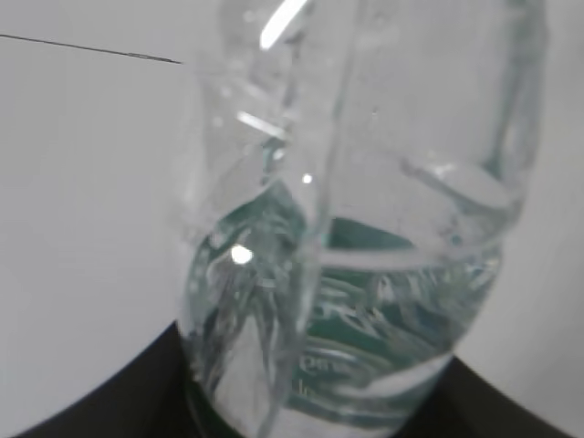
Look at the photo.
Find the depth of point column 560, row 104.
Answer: 0.211 m
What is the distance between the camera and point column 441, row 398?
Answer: 0.078 m
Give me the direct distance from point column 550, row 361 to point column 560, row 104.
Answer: 0.116 m
